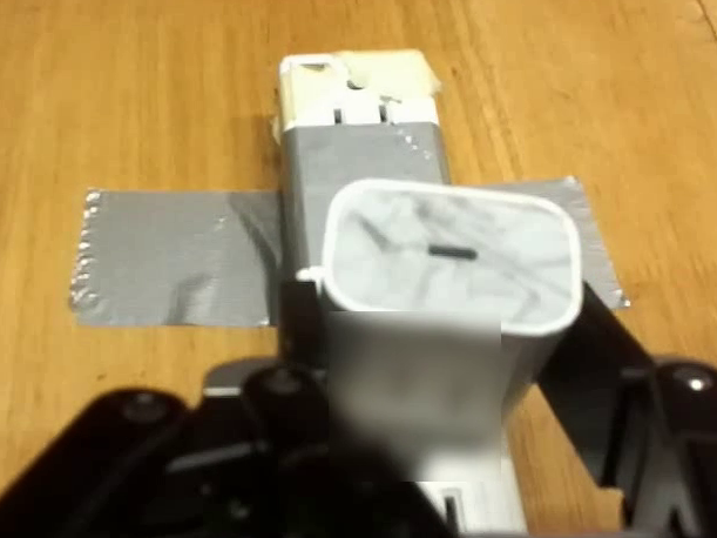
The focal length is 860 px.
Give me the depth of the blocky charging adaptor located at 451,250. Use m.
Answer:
That's 0.148 m.
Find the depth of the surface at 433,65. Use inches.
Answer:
11.6 in from the camera.
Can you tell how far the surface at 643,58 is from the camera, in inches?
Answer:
Depth: 11.9 in.
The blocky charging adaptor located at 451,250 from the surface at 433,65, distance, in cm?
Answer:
About 16.2 cm.
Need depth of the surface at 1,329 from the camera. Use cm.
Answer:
Roughly 22.7 cm.
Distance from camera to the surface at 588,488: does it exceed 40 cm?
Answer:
No
